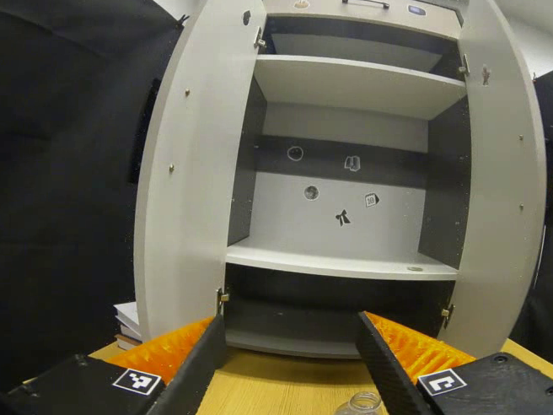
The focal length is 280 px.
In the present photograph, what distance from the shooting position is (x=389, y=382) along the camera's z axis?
0.083 m

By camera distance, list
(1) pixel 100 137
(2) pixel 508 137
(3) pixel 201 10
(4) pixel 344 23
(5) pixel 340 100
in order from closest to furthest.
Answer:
1. (3) pixel 201 10
2. (2) pixel 508 137
3. (4) pixel 344 23
4. (5) pixel 340 100
5. (1) pixel 100 137

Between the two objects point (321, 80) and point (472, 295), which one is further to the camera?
point (321, 80)

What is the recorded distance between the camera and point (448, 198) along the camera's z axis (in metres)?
0.525

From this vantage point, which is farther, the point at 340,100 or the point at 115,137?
the point at 115,137

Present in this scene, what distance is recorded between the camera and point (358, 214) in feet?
2.293

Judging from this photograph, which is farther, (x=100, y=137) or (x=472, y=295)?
(x=100, y=137)

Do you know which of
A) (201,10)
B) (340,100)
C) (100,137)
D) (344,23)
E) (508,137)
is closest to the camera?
(201,10)

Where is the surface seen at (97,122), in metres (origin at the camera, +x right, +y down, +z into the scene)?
(-0.623, -0.321, 0.735)

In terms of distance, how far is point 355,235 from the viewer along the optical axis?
705 millimetres

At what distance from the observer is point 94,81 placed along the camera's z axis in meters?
0.671

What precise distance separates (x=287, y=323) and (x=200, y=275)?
0.329m

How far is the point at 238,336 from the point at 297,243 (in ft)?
1.082

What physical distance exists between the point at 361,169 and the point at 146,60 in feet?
3.201

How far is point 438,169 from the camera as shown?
58.3 cm

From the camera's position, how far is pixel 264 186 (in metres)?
0.730

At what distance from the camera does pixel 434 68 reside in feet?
1.823

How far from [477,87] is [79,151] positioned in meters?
1.095

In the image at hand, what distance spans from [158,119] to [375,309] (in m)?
0.738

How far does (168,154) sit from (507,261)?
1.565ft

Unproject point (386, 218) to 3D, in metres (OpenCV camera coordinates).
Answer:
(0.299, 0.034, 0.689)

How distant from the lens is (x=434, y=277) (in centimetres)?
42.6

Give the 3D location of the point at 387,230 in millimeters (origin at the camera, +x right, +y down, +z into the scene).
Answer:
(303, 74, 691)
